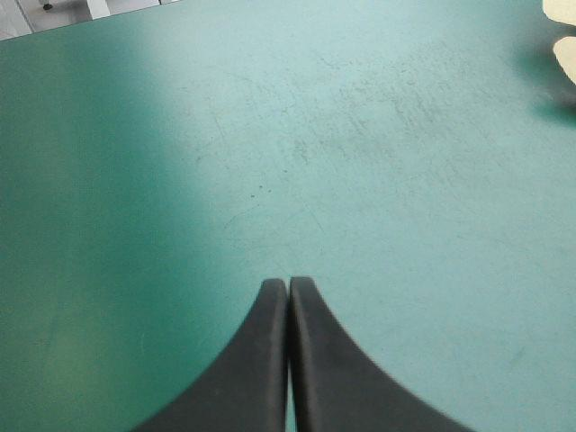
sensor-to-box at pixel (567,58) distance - 17.5 inches.
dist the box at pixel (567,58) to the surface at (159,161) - 16.4 inches.
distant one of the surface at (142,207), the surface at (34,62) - The surface at (34,62).
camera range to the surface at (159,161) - 17.7 inches.
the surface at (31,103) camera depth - 21.2 inches.
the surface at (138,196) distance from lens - 16.5 inches.
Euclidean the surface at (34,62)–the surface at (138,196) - 12.7 inches.
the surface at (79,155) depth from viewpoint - 18.4 inches.
